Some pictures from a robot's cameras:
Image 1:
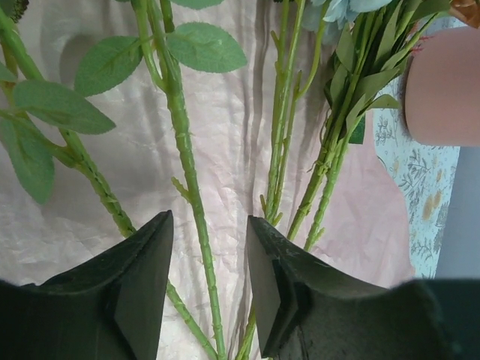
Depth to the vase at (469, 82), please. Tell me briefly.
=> That's 12.1 inches.
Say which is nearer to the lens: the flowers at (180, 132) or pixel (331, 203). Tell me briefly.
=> Looks like the flowers at (180, 132).
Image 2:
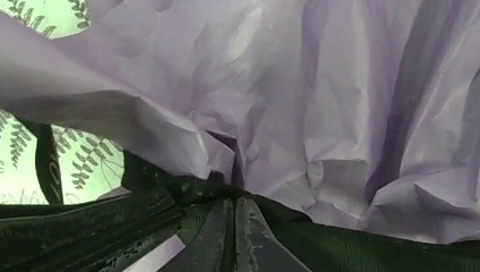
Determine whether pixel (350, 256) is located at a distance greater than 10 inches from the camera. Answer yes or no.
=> no
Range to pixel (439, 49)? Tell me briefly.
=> It's about 5.5 inches away.
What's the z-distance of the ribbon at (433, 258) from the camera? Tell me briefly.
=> 5.9 inches or so.
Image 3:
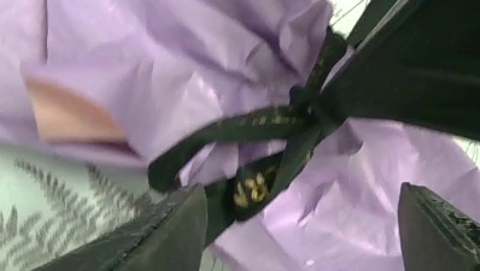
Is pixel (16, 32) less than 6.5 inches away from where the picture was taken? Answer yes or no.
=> no
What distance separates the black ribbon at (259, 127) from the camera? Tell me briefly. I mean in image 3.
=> 8.3 inches from the camera.
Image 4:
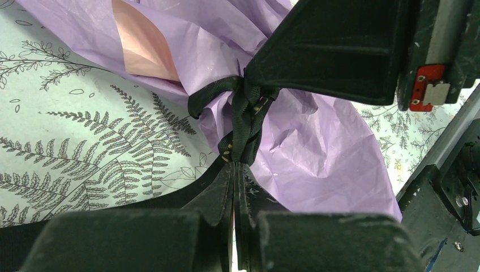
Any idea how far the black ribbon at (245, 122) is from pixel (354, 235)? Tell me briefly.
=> The distance is about 4.8 inches.
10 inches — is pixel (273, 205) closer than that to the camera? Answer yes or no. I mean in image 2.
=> yes
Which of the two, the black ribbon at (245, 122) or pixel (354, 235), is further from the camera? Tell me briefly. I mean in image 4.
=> The black ribbon at (245, 122) is the more distant one.
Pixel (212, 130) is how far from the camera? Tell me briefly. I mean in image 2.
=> It's roughly 6.3 inches from the lens.
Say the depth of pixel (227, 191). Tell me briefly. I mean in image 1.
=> Depth: 7.6 inches.
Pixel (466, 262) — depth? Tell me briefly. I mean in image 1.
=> I'd say 22.6 inches.
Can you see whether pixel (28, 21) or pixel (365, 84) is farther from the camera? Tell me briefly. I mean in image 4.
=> The farther one is pixel (28, 21).
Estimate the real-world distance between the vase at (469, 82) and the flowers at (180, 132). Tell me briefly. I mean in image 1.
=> Close to 11.3 inches.
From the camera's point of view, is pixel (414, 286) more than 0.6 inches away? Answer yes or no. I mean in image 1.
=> yes
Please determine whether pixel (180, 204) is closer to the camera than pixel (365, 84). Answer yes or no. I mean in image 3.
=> yes
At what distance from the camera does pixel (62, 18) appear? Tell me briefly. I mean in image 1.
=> Close to 4.7 inches.
